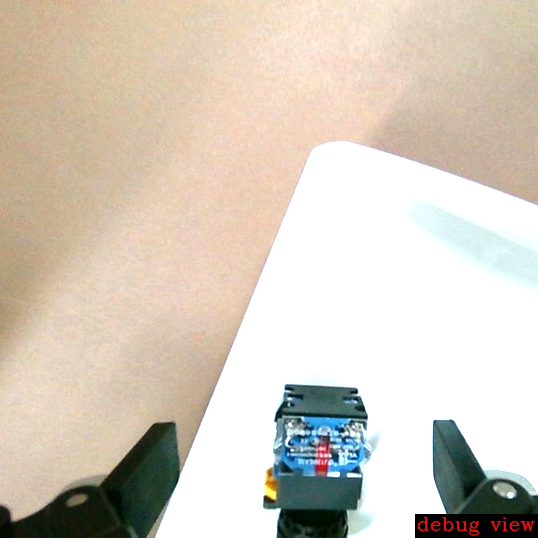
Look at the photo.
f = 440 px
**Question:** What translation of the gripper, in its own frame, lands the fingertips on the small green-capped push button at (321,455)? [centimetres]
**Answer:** right: 0.6 centimeters, down: 0.8 centimeters, back: 0.6 centimeters

